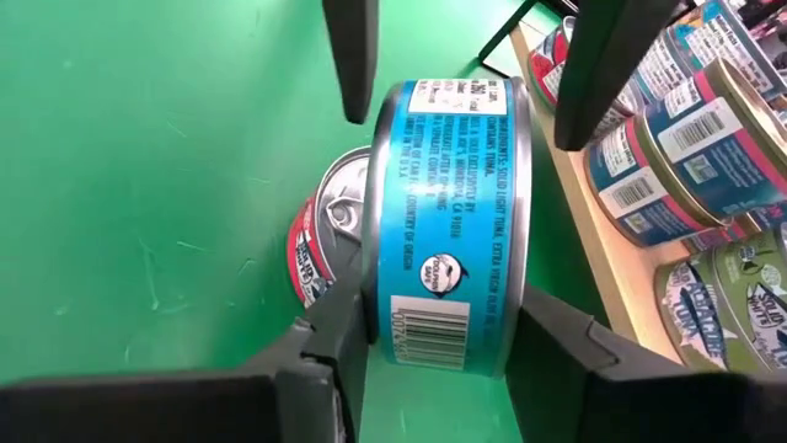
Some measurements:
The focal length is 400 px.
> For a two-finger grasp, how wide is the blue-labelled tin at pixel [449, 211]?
About 3.4cm.
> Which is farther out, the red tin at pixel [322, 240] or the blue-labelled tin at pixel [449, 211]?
The red tin.
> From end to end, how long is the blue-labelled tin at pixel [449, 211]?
About 7.2cm.
